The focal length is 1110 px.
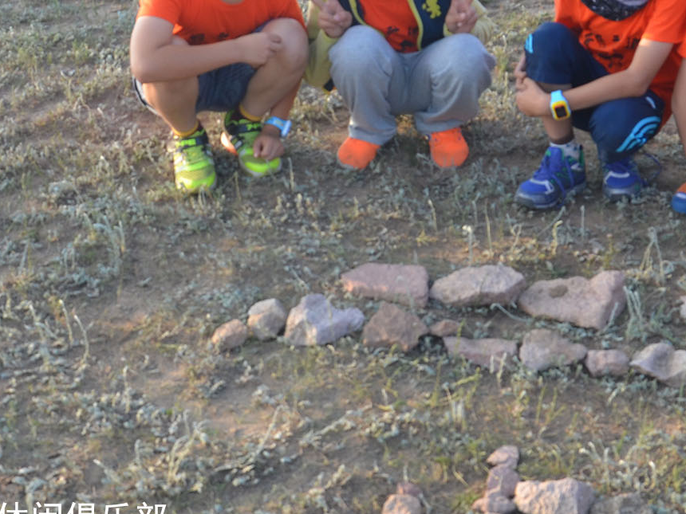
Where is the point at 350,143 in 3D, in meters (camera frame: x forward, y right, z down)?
(4.52, 0.04, -0.46)

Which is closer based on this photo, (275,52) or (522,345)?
(522,345)

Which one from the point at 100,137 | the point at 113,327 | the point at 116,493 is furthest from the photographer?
the point at 100,137

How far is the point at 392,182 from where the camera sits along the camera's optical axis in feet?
14.5

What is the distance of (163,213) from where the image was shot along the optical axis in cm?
433

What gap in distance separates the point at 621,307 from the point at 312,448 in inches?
45.0

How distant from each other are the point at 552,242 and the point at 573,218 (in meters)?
0.23

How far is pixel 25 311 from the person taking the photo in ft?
12.5

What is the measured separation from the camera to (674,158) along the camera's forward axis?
4.47m

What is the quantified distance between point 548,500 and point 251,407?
3.11 feet

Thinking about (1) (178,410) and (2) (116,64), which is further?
(2) (116,64)

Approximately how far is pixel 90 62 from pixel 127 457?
3098 mm

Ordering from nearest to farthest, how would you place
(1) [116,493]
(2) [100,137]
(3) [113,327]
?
(1) [116,493] → (3) [113,327] → (2) [100,137]

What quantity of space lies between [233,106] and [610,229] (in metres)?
1.65

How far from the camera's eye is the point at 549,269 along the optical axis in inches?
151

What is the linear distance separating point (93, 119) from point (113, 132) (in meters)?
0.16

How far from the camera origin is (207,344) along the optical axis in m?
3.55

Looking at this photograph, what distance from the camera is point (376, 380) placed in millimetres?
3342

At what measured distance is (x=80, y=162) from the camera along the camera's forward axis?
475 cm

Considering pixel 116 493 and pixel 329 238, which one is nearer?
pixel 116 493

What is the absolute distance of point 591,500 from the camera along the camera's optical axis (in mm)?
2809

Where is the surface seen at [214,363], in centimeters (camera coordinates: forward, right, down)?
(346, -39, 33)

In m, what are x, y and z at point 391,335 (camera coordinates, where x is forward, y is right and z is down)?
(3.45, 0.15, 0.25)
